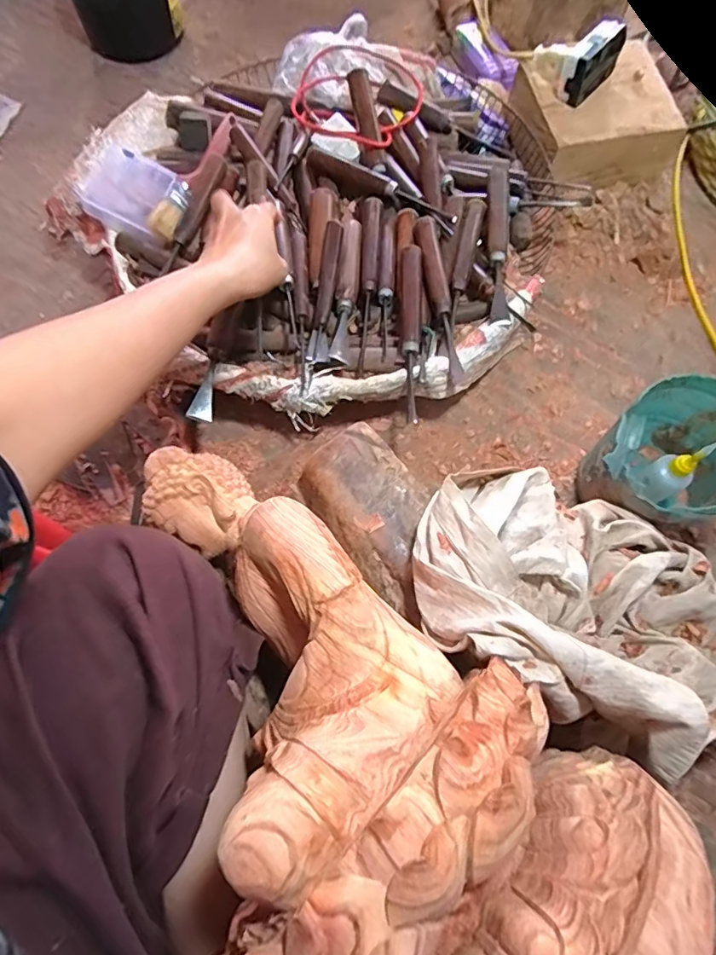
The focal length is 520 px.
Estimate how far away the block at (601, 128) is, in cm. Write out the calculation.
Edge pixels: (514, 120), (686, 121)
True span ≈ 20.6 cm
Apparent span = √((686 − 514)² + (121 − 120)²) = 172 px
Distance from the camera = focal length × true span ÷ apparent span = 520 × 20.6 ÷ 172 = 62.3 cm
